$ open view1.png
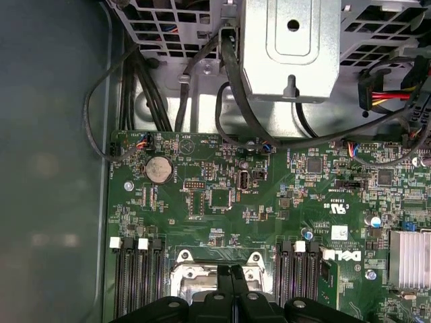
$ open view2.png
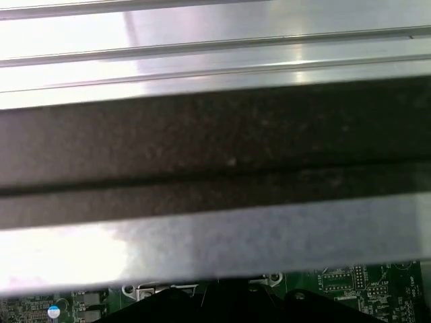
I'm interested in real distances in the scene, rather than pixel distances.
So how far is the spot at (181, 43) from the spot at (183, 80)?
Roughly 2.9 cm

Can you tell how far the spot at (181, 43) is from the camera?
Roughly 20.3 cm

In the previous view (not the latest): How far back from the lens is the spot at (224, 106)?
Roughly 22.6 cm

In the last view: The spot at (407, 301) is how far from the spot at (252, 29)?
Roughly 21.8 cm

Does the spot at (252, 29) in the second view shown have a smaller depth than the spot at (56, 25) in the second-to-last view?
No

